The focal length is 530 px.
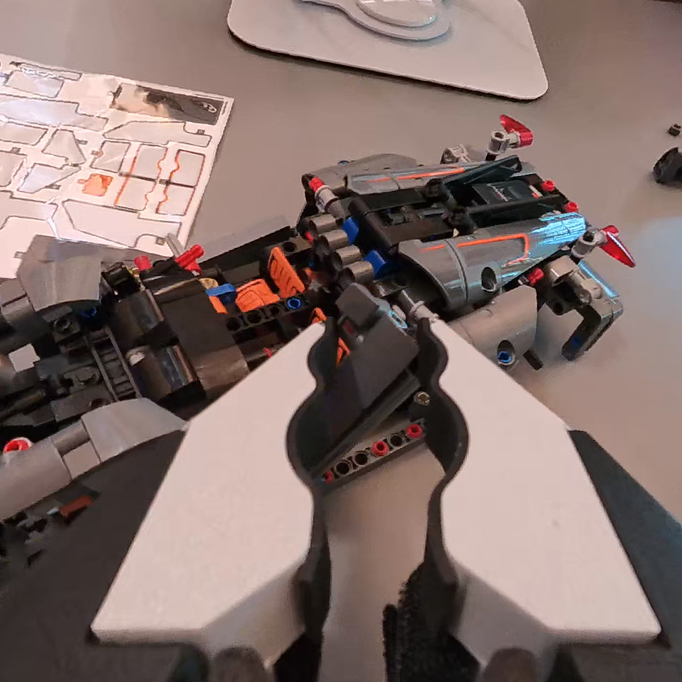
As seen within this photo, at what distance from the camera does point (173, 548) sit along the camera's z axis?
72 millimetres

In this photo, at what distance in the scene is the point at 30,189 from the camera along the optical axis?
26.1 cm

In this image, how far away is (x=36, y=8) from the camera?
351mm

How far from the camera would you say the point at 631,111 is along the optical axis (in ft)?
1.284

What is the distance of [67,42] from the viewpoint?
335mm

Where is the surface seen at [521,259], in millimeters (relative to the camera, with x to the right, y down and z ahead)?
(69, -30, 196)

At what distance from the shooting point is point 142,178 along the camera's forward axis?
0.277 m

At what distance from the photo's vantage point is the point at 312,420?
101mm

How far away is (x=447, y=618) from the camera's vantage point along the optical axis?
0.228 feet

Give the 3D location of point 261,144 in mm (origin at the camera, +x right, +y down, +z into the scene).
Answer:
(-42, -108, 307)

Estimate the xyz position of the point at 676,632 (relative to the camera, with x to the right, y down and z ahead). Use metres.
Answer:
(0.040, 0.035, 0.057)

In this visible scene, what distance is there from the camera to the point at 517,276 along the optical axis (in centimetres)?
20.0
